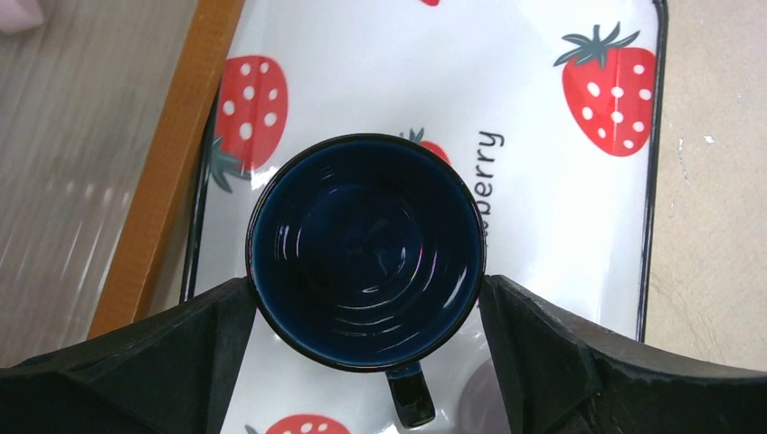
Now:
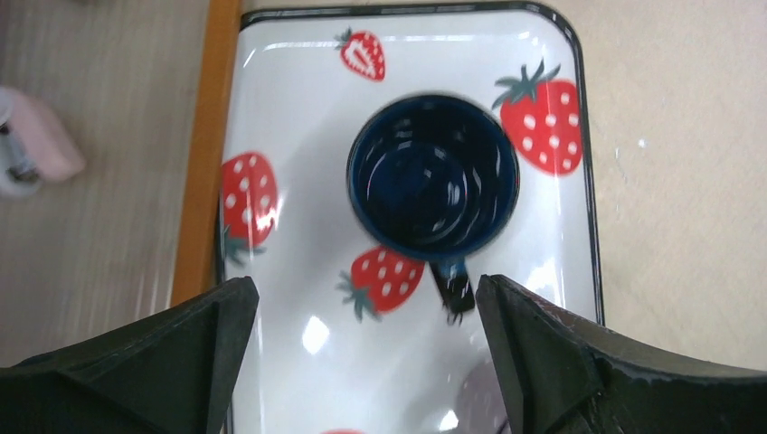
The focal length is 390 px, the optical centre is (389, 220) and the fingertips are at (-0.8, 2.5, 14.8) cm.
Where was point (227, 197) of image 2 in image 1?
[226, 102]
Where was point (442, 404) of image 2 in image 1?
[440, 401]
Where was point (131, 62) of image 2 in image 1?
out of view
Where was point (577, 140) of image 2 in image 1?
[645, 119]
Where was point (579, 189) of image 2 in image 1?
[637, 175]
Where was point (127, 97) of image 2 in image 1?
out of view
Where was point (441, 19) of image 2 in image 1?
out of view
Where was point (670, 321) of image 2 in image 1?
[709, 344]
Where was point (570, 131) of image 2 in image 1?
[638, 108]
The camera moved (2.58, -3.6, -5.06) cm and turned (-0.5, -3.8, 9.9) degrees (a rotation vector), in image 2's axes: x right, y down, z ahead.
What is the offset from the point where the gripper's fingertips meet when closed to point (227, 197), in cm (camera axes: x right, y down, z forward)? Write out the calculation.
In image 1: (226, 102)
Lens distortion: small
With the camera's turn undone = (226, 102) rotated by (0.5, 3.8, -9.9) degrees = (238, 128)
Parallax in y = 128 - 197 = -69 px
Pixels from centre = 128 - 220 = -92 px
Depth = (focal length × move down - pixels from centre × move ahead) / parallax = (390 × (-3.6) - (-92) × (-5.06)) / (-69) = (-1404 - 465.52) / (-69) = -1869.52 / (-69) = 27.1 cm
Right of the camera = (x - centre x) × depth / focal length = (227 - 389) × 27.1 / 390 = -11.3 cm
Down from the camera = (y - centre y) × depth / focal length = (197 - 220) × 27.1 / 390 = -1.6 cm
Offset = (right, down, depth) - fingertips = (-11.3, -1.6, 27.1) - (-0.8, 2.5, 14.8) = (-10.5, -4.1, 12.3) cm
Between the fingers? no
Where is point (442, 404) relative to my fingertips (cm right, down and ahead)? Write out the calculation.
In image 1: (440, 401)
Lens distortion: small
With the camera's turn undone = (440, 401) rotated by (0.5, 3.8, -9.9) degrees = (497, 386)
Parallax in x = 497 - 442 = 55 px
Pixels from centre = 497 - 389 = 108 px
Depth = (focal length × move right - pixels from centre × move ahead) / parallax = (390 × 2.58 - 108 × (-5.06)) / 55 = (1006.2 - (-546.48)) / 55 = 1552.68 / 55 = 28.2 cm
Right of the camera = (x - centre x) × depth / focal length = (442 - 389) × 28.2 / 390 = 3.8 cm
Down from the camera = (y - centre y) × depth / focal length = (404 - 220) × 28.2 / 390 = 13.3 cm
Offset = (right, down, depth) - fingertips = (3.8, 13.3, 28.2) - (-0.8, 2.5, 14.8) = (4.6, 10.8, 13.4) cm
Between the fingers? no
